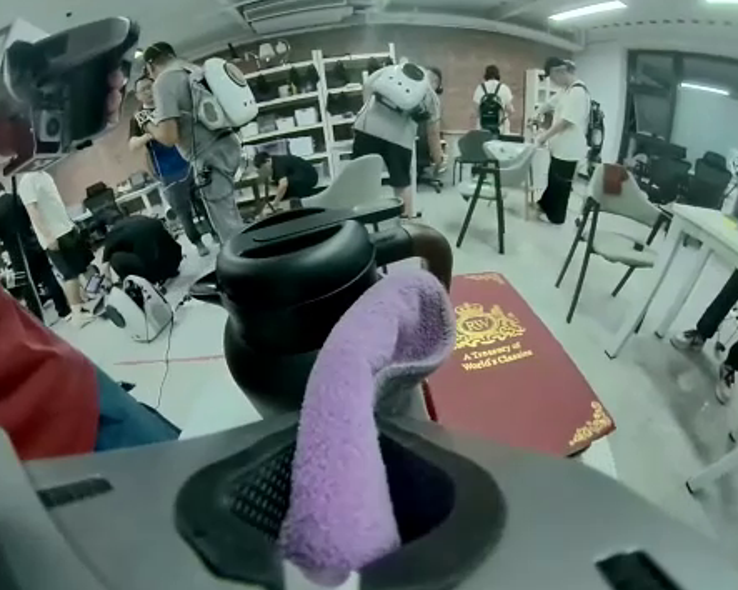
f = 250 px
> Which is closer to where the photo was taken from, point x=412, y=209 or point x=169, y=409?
The nearer one is point x=169, y=409.
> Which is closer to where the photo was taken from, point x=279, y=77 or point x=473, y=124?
The nearer one is point x=279, y=77.
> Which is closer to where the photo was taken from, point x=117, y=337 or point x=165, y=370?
The nearer one is point x=165, y=370.
